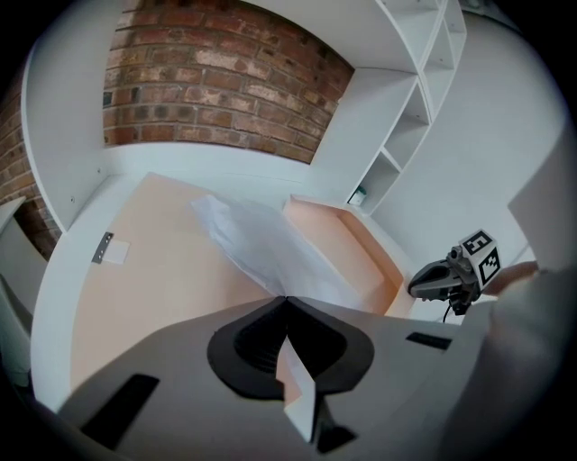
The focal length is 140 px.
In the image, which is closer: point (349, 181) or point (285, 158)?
point (349, 181)

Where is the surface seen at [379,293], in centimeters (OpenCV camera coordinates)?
(20.1, 13.8, 24.6)

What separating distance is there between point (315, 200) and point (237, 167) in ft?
0.897

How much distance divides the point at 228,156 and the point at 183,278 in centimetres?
37.7

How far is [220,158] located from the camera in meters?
0.358

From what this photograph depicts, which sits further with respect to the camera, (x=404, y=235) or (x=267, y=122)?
(x=404, y=235)

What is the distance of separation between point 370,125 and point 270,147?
35.3cm

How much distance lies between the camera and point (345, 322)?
6.2cm

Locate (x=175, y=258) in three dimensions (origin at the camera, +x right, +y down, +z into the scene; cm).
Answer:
(-12.7, 3.3, 12.8)

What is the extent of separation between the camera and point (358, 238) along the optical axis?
1.164 feet

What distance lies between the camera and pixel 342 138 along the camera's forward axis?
381mm

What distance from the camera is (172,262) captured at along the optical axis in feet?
0.405

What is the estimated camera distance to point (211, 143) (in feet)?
1.220

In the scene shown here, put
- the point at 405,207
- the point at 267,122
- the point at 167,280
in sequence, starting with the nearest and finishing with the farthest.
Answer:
the point at 167,280 < the point at 267,122 < the point at 405,207

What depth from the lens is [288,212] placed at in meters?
0.332

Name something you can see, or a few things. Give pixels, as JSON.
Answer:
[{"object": "paper", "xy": [262, 244]}, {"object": "folder", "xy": [152, 262]}]

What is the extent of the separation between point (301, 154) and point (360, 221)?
401mm

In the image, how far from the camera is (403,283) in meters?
0.221
